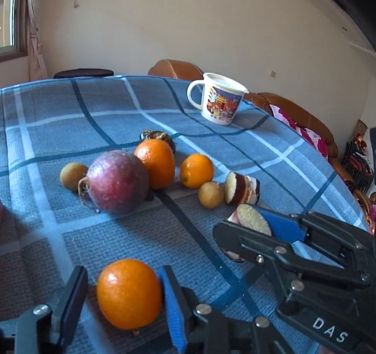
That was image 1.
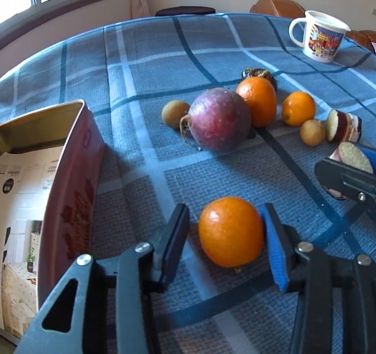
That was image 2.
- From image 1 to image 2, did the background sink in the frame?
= no
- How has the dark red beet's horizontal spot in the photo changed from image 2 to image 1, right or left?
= left
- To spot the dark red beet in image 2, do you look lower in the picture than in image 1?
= no
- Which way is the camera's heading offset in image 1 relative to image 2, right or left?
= right
